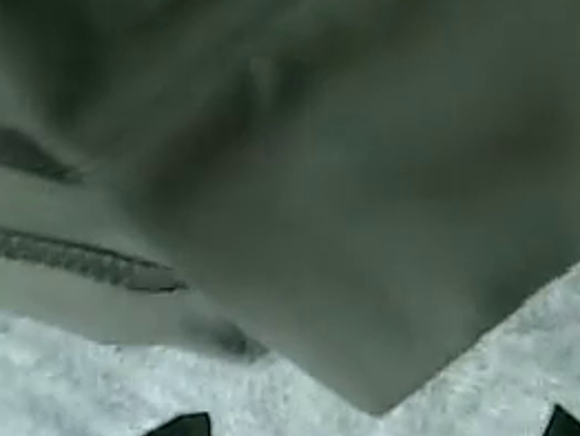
- What is the depth value of the spot at <167, 87>? Tell me briefly.
- Looks like 13.3 centimeters.
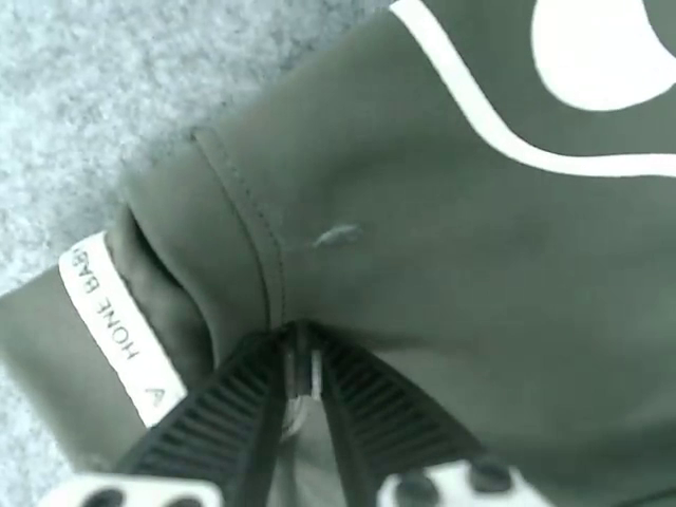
- What is the depth value of the spot at <435, 223>? Tell me briefly.
- Looks like 11.3 centimeters.
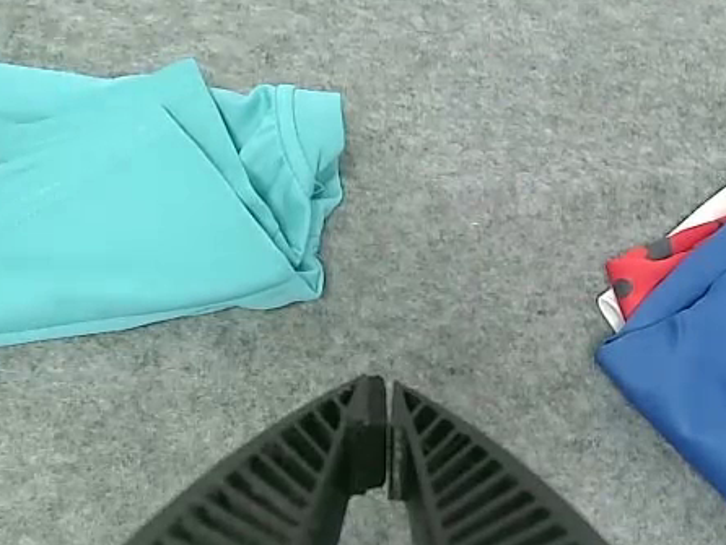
- What is the depth value of the spot at <515, 204>? Tell me briefly.
- Looks like 35.0 centimeters.
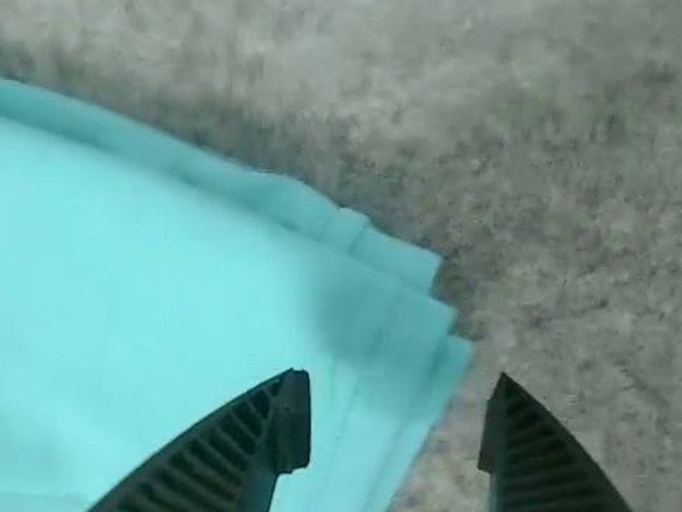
- What is the depth value of the spot at <261, 101>? Tell me briefly.
- Looks like 16.3 centimeters.
